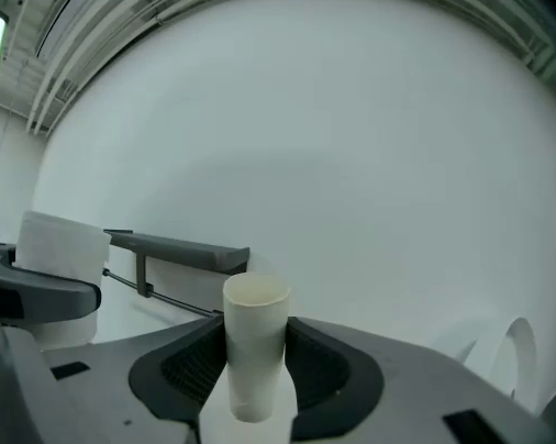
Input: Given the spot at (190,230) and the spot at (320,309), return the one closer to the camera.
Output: the spot at (320,309)
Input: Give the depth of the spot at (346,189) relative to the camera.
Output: 24.8 cm
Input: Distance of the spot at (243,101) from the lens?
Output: 29.8 cm
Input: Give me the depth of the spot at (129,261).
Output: 29.8 cm
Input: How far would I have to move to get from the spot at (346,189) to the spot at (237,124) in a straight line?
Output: 22.9 cm
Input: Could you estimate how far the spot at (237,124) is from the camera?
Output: 29.1 cm
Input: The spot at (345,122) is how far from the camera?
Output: 26.4 cm
